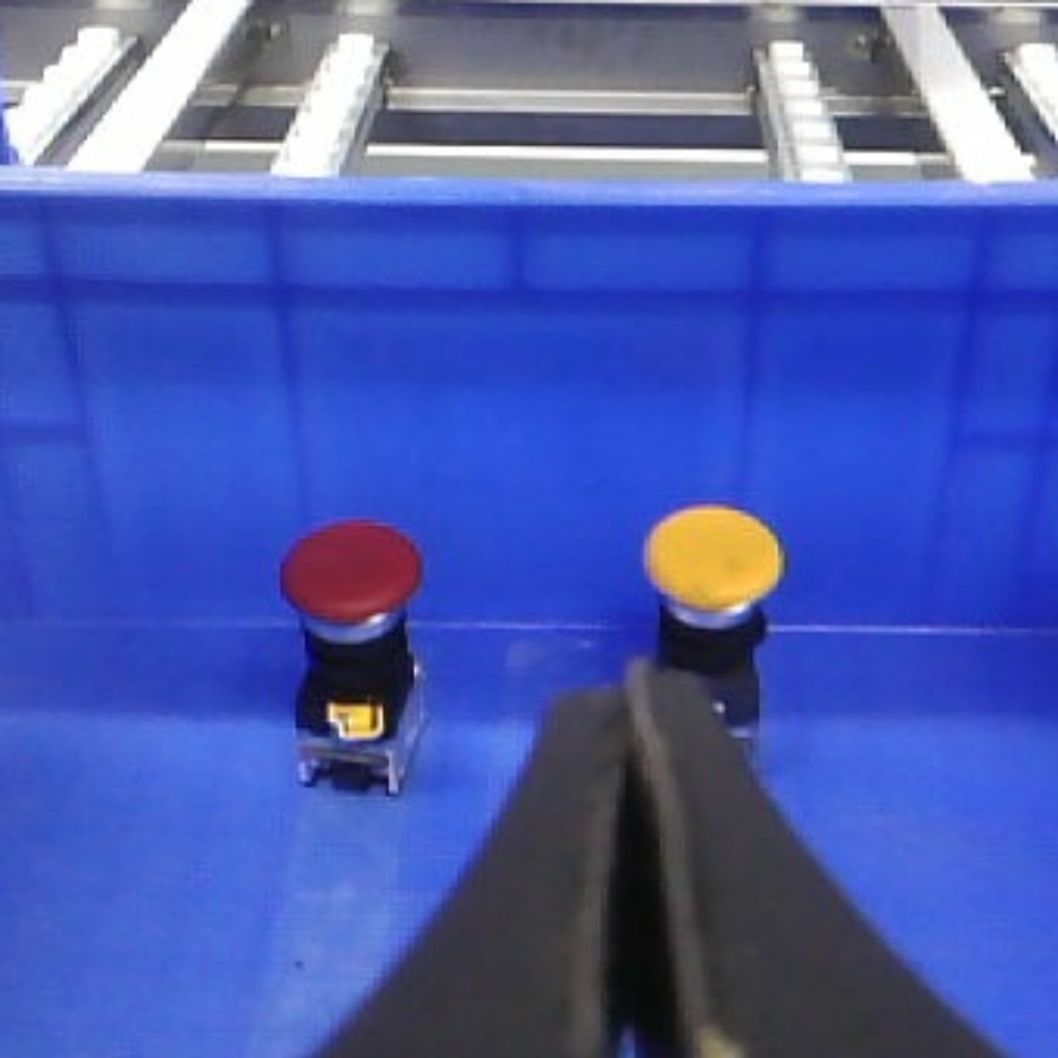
Which edge of the image, left or right, should be trimmed inward to remove the red button located at (350, 571) while keeping the yellow button located at (711, 555)? Return JSON.
=> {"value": "left"}
In the camera's image, would moving the yellow button located at (711, 555) straight to the left head it toward the red button located at (350, 571)? Return JSON.
=> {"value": "yes"}
